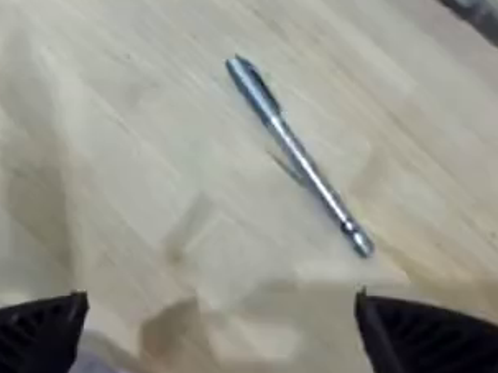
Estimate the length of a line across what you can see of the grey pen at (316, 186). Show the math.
Physical span ≈ 14.4 cm
Edge pixels: (231, 57), (363, 257)
Span in pixels = √((363 - 231)² + (257 - 57)²) = 240 px
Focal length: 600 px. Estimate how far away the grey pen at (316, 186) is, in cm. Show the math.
Distance from the camera = focal length × physical span / span in pixels = 600 × 14.4 / 240 = 36.0 cm
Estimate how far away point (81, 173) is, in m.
0.374
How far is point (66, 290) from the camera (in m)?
0.370
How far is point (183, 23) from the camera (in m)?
0.376
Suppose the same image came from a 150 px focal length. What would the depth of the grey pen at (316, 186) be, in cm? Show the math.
Distance from the camera = focal length × physical span / span in pixels = 150 × 14.4 / 240 = 9.0 cm
